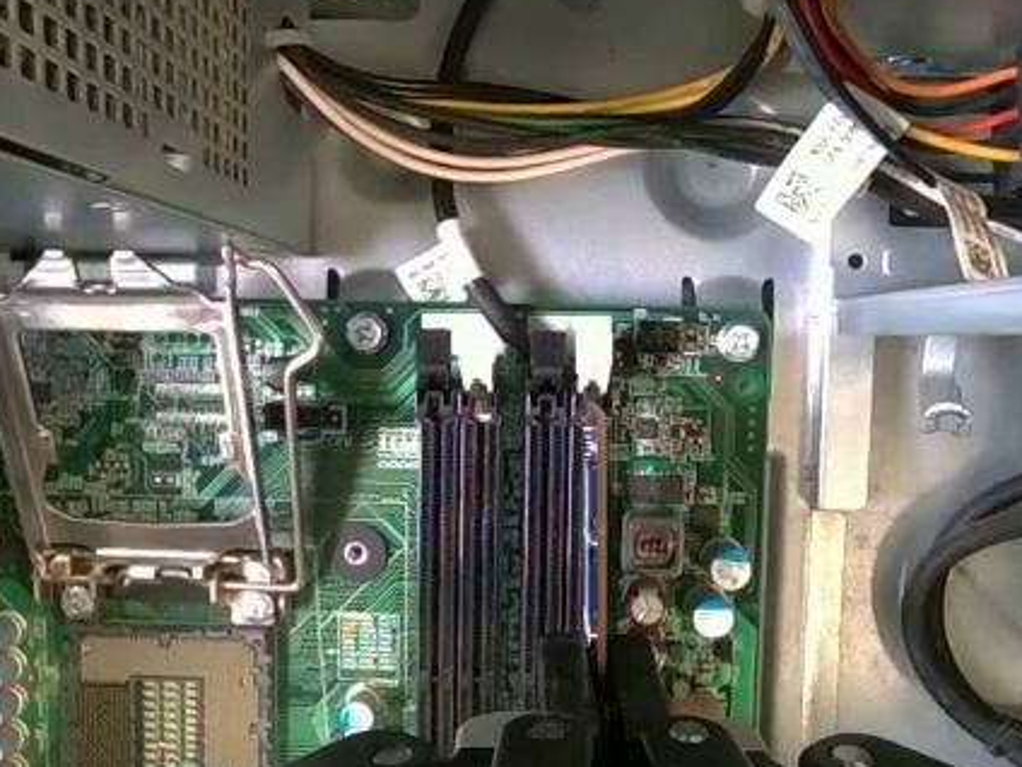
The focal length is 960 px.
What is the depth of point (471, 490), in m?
0.183
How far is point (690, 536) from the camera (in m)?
0.187
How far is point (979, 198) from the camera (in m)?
0.161
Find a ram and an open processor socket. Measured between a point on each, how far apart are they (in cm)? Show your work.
Ram: at (596, 536), depth ≈ 17.6 cm
Open processor socket: at (157, 715), depth ≈ 19.2 cm
Difference across the image ≈ 9.6 cm
Depth difference = 19.2 - 17.6 = 1.6 cm
Straight-line distance = √(difference across the image² + depth difference²) = √(9.6² + 1.6²) = 9.7 cm
